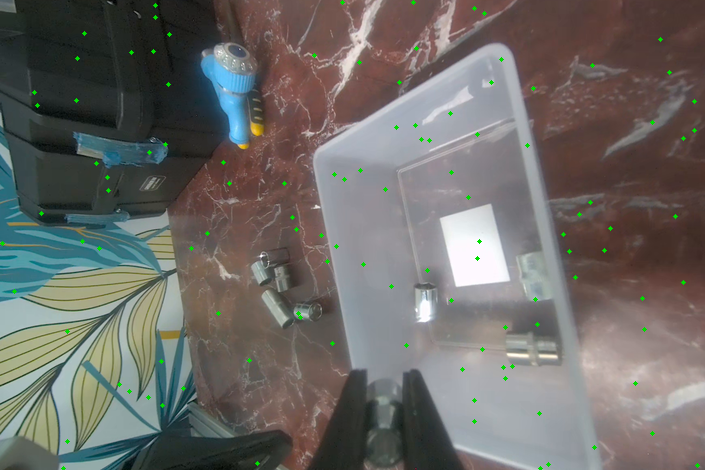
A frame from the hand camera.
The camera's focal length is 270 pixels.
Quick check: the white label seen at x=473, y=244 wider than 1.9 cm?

yes

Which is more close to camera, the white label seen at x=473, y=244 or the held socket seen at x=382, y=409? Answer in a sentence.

The closer one is the held socket.

